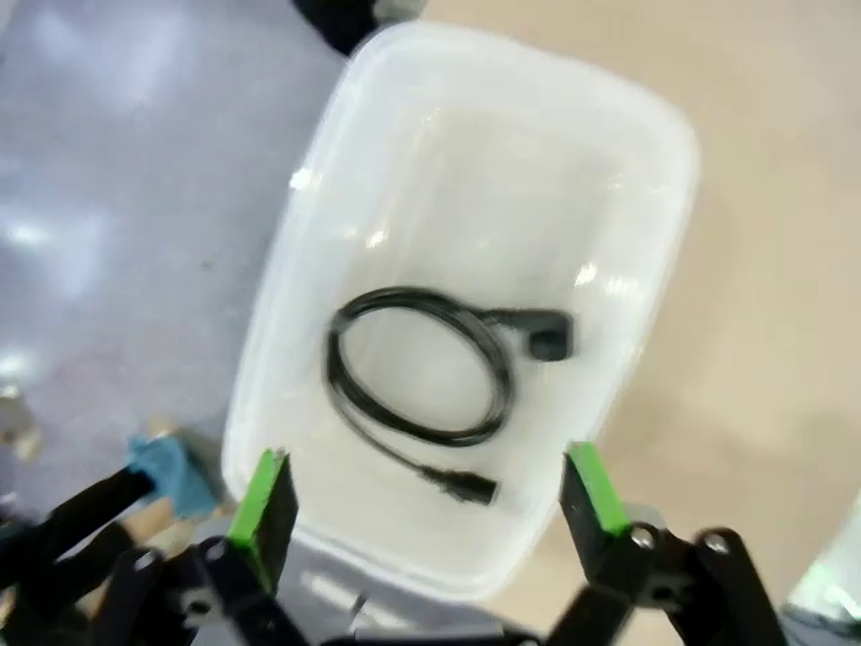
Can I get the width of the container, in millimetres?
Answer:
I'd put it at 225 mm.
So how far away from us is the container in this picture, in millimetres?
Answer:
Around 349 mm.
